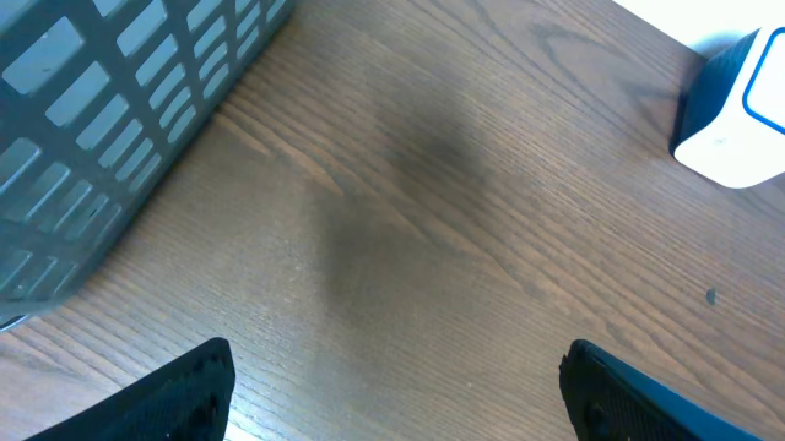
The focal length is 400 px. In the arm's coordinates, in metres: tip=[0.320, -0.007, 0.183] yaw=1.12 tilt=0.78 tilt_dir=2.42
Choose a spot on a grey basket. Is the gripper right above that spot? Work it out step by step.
Grey basket: pixel (120, 67)
Where the gripper would land: (322, 347)
Offset right in the picture ≈ -0.097 m
Offset up in the picture ≈ 0.107 m
Picture right, in the arm's axes = (cos(yaw), sin(yaw)) = (cos(1.12), sin(1.12)) = (0.436, 0.900)
Picture up, in the arm's axes = (-sin(yaw), cos(yaw)) = (-0.900, 0.436)
Move = offset right × picture right + offset up × picture up = -0.097 × (0.436, 0.900) + 0.107 × (-0.900, 0.436) = (-0.139, -0.041) m
New position = tip + move = (0.320, -0.007) + (-0.139, -0.041) = (0.181, -0.048) m
Length of the move = √((-0.139)² + (-0.041)²) = 0.145 m
Lined up (within 0.02 m)? 0.145 ≥ 0.02, so no
